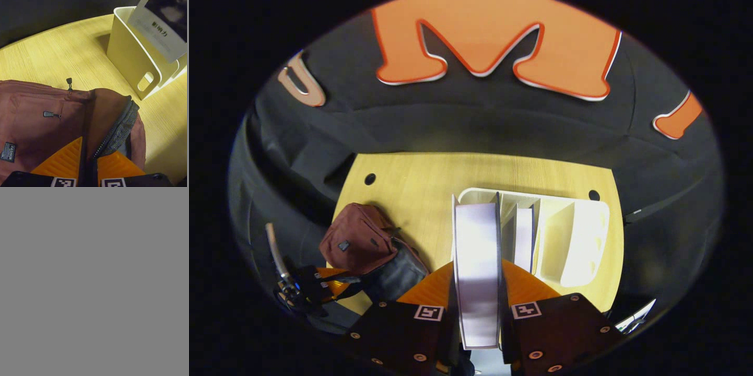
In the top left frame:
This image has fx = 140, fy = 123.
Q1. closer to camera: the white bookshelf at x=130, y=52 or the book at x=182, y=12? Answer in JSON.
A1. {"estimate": "book"}

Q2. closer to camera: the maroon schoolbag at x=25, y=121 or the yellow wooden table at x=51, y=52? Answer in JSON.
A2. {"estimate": "maroon schoolbag"}

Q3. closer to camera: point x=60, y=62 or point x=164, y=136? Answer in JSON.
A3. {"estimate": "point x=164, y=136"}

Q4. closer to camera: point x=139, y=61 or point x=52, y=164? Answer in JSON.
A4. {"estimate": "point x=52, y=164"}

